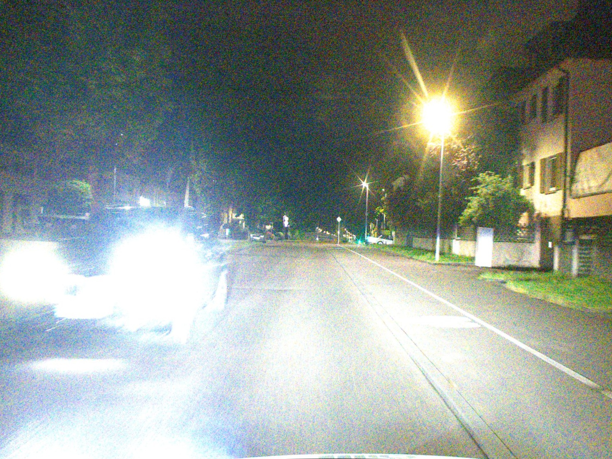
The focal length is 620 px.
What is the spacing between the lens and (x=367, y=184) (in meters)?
63.9

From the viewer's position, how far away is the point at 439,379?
6163mm

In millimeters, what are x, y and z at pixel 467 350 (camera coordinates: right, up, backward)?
(2033, -1445, -7680)

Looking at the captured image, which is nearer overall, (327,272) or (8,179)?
(327,272)

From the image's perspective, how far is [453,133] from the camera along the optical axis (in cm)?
2886

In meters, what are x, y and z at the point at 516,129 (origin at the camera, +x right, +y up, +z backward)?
(9.30, 4.24, -26.92)

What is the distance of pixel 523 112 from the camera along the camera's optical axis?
28.7 metres

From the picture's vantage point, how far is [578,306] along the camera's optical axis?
11937mm

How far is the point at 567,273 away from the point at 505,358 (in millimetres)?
12312

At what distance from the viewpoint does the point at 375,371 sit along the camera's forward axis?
668 centimetres

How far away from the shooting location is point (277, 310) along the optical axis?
1171cm

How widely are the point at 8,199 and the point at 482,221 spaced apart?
107ft

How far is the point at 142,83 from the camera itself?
50.4 ft

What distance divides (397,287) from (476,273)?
19.8 ft

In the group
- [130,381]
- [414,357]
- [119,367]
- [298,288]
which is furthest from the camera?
[298,288]

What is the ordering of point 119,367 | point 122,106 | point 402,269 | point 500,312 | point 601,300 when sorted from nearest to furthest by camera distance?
point 119,367
point 500,312
point 601,300
point 122,106
point 402,269

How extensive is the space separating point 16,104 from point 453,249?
24177mm

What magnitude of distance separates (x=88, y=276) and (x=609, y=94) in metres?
21.8

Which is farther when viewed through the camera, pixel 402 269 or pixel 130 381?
pixel 402 269

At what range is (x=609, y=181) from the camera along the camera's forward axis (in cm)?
2003

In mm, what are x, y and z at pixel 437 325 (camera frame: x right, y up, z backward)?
(2044, -1426, -9568)

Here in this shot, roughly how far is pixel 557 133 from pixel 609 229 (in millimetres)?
9515
